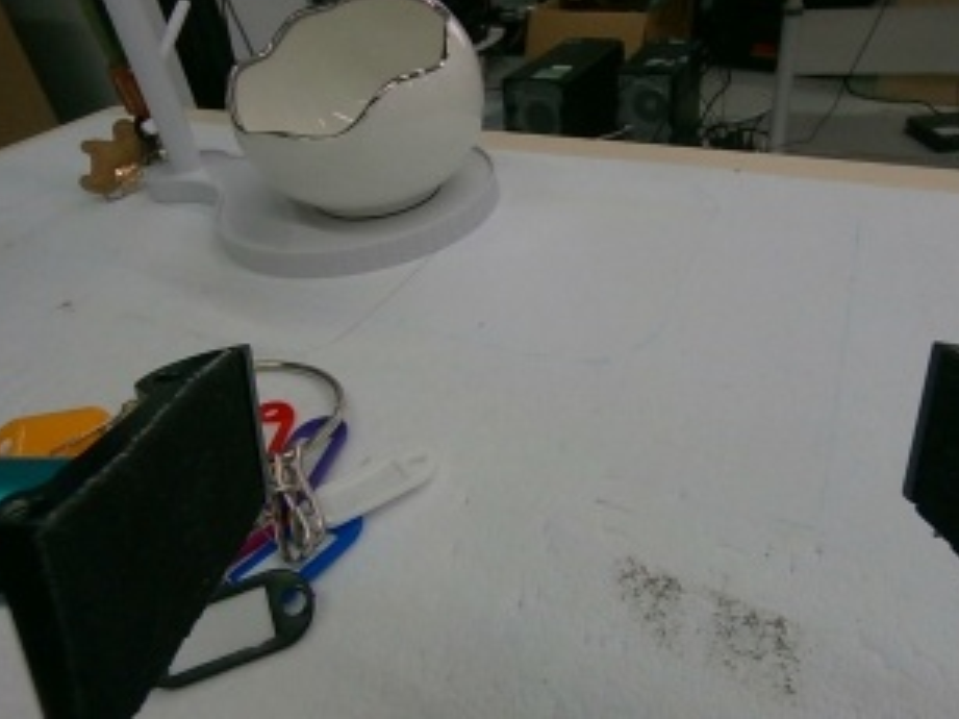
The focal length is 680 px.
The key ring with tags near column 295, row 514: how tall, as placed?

I'd say 1.7 centimetres.

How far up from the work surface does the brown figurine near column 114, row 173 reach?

I'd say 3.8 centimetres.

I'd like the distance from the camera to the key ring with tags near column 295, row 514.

That's 21.0 centimetres.

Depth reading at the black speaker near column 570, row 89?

Around 162.1 centimetres.

